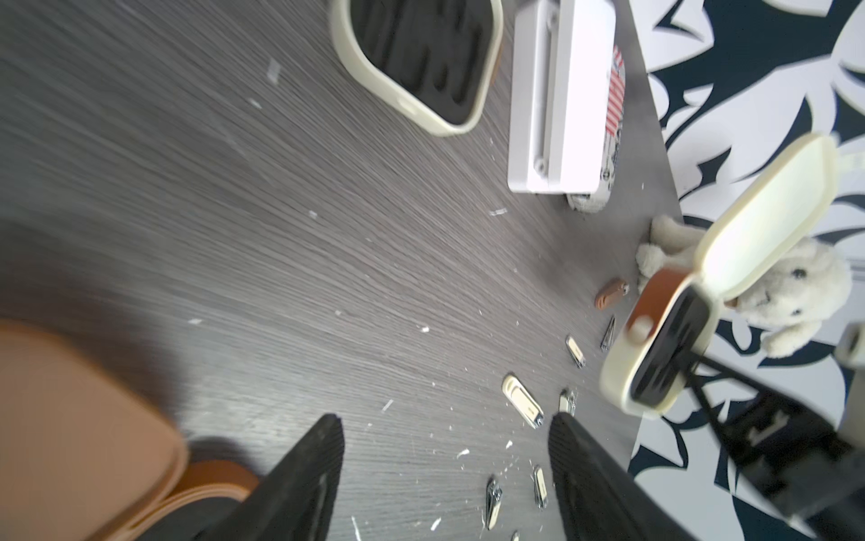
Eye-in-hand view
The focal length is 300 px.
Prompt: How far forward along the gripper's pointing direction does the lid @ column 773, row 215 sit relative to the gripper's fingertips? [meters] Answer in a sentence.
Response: Projected onto the approach axis, the distance from the fingertips to the lid @ column 773, row 215 comes to 0.153 m.

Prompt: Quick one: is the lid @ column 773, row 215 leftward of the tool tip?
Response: nope

